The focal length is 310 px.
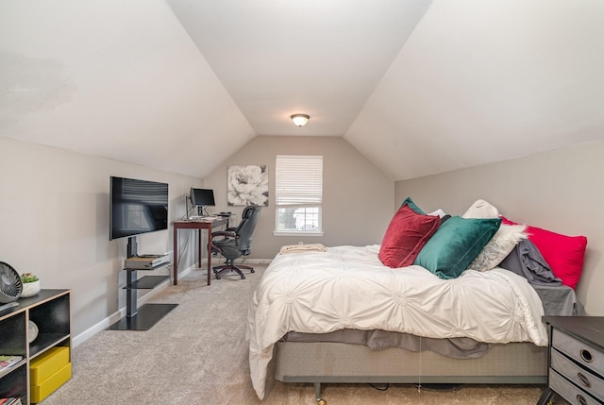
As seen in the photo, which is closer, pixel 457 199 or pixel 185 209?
pixel 457 199

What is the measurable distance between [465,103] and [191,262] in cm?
440

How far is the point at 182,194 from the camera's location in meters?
4.60

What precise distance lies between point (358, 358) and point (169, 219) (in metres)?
3.28

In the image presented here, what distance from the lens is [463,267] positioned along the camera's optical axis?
1.96 meters

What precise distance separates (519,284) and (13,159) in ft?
10.4

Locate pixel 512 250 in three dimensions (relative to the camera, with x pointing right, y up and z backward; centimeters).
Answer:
(140, -32, -204)

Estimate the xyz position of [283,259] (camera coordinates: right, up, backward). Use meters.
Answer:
(-0.15, -0.45, -2.46)

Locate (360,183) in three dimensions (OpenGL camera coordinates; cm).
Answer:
(105, 34, -557)

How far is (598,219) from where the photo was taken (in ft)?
5.85

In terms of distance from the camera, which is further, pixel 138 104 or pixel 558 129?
pixel 138 104

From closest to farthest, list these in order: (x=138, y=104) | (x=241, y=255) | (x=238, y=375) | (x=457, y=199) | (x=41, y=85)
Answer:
(x=41, y=85) < (x=238, y=375) < (x=138, y=104) < (x=457, y=199) < (x=241, y=255)

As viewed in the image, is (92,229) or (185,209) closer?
(92,229)

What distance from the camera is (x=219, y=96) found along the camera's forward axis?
321 cm

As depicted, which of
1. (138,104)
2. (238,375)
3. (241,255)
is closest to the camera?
(238,375)

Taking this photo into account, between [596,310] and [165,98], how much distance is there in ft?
11.0

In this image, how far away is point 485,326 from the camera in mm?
1736

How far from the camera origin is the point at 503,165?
268 centimetres

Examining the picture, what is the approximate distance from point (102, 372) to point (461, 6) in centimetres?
313

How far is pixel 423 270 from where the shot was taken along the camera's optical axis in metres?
2.00

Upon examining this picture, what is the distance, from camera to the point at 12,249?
190cm

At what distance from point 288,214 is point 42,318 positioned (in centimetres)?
398

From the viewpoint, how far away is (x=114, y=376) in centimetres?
202
